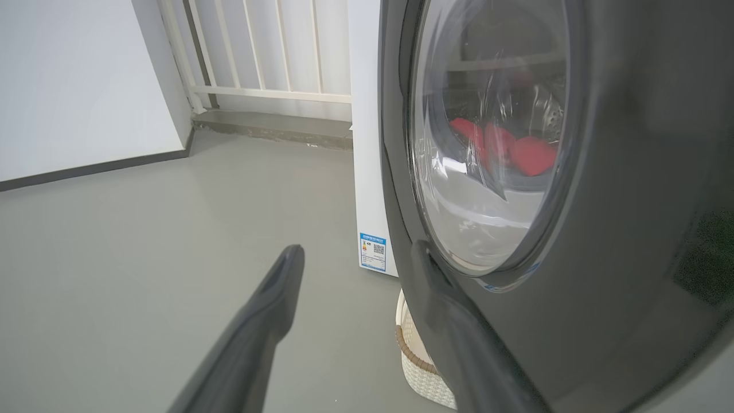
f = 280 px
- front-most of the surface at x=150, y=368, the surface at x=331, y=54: surface at x=150, y=368
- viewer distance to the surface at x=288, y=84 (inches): 49.6
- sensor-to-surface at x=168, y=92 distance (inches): 47.1
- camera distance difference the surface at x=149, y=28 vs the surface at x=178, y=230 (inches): 8.2
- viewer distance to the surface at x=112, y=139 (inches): 46.0
